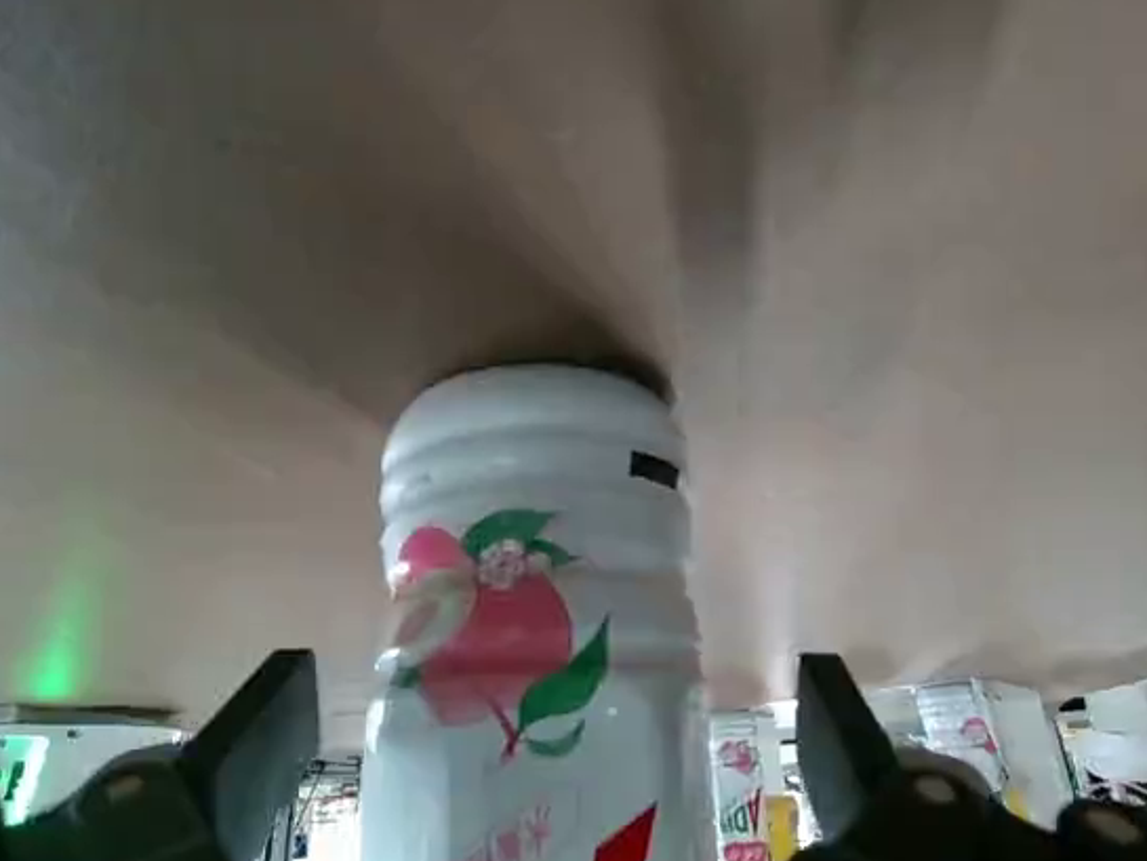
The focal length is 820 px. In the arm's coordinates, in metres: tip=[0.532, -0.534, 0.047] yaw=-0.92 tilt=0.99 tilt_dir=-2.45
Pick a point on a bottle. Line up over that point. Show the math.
Bottle: at (537, 622)
Spot straight below the gripper: (552, 409)
Error right in the picture ≈ -0.003 m
Error up in the picture ≈ 0.026 m, ignoring height (the point only appears below the landing spot because of the viewpoint)
Picture right, in the arm's axes = (cos(yaw), sin(yaw)) = (cos(-0.92), sin(-0.92)) = (0.606, -0.796)
Picture up, in the arm's axes = (-sin(yaw), cos(yaw)) = (0.796, 0.606)
Move = error right × picture right + error up × picture up = -0.003 × (0.606, -0.796) + 0.026 × (0.796, 0.606) = (0.019, 0.018) m
New position = tip + move = (0.532, -0.534) + (0.019, 0.018) = (0.551, -0.516) m
Length of the move = √(0.019² + 0.018²) = 0.026 m
Lined up already (within 0.02 m)? 0.026 ≥ 0.02, so no
